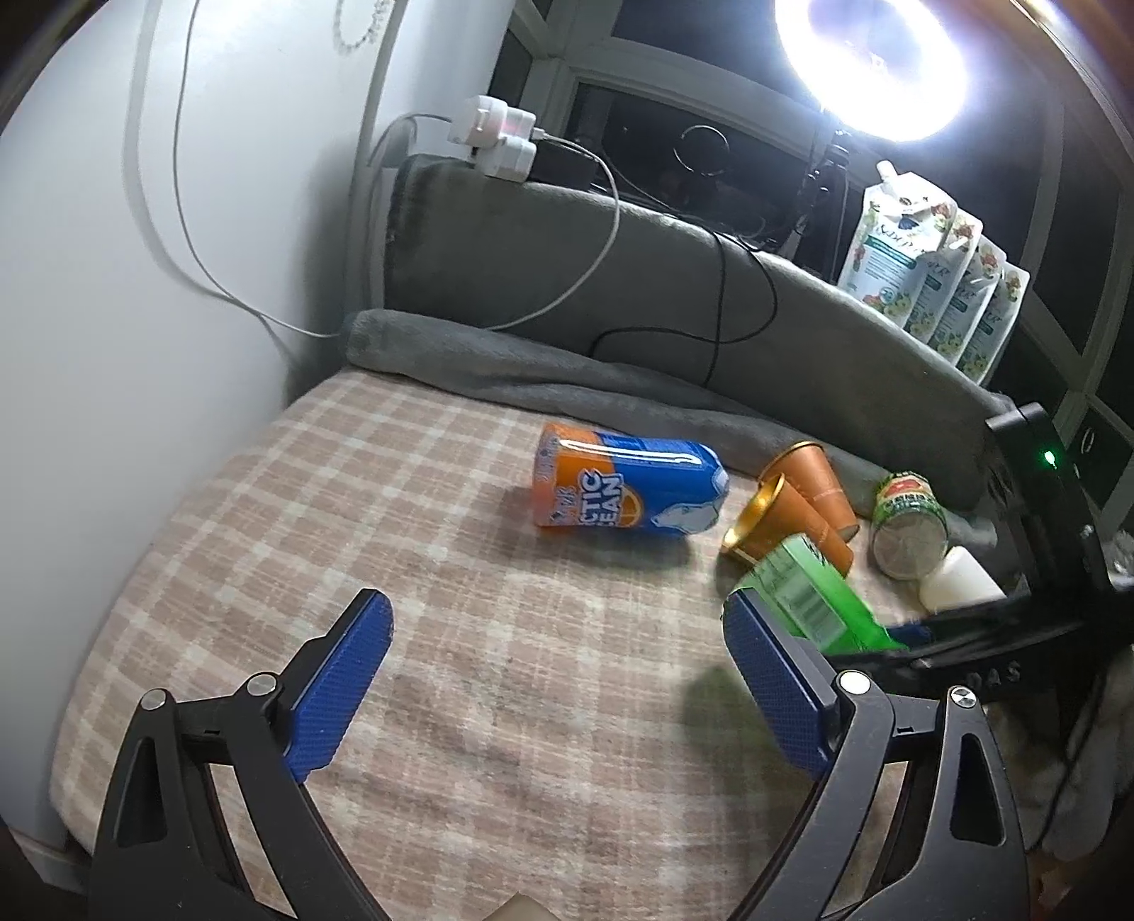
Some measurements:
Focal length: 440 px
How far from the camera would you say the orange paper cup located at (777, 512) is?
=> 25.6 cm
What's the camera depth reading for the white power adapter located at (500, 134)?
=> 29.3 cm
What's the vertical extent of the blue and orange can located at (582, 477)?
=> 6.4 cm
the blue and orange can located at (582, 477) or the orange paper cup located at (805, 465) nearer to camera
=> the blue and orange can
